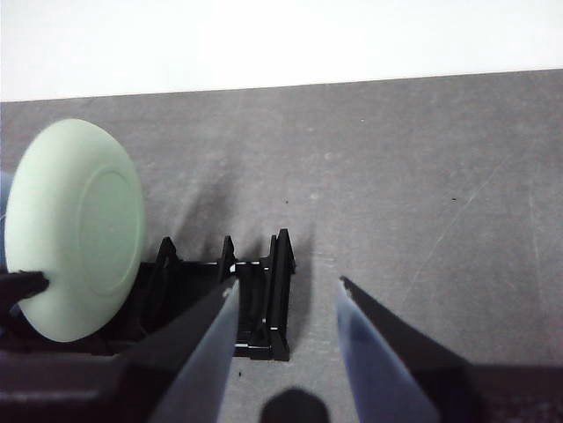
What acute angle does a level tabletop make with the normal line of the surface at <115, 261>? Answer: 3°
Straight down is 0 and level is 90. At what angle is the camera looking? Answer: 40°
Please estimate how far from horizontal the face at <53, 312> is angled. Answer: 82°
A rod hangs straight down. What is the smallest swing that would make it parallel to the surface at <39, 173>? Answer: 55°
